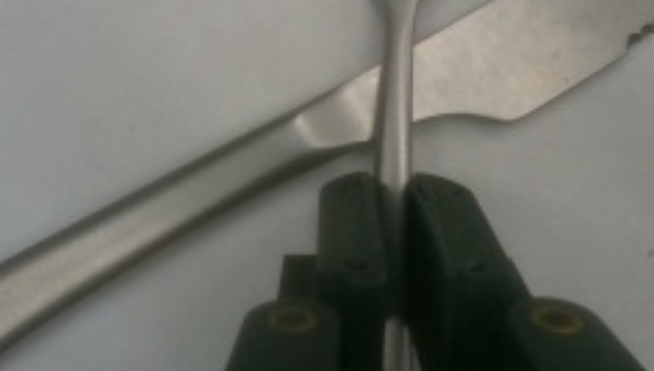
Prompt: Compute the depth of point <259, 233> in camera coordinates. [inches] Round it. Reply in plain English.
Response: Looking through the camera, point <259, 233> is about 4 in away.

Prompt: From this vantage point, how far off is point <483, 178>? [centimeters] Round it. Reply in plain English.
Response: Relative to the camera, point <483, 178> sits at a depth of 11 cm.

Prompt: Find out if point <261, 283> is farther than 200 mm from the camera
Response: nope

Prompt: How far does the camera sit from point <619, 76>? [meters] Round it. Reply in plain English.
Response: Measured from the camera, point <619, 76> is 0.11 m away.

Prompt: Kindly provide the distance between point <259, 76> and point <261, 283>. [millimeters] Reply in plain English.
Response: The distance from point <259, 76> to point <261, 283> is 38 mm.

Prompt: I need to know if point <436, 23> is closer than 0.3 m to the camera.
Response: yep

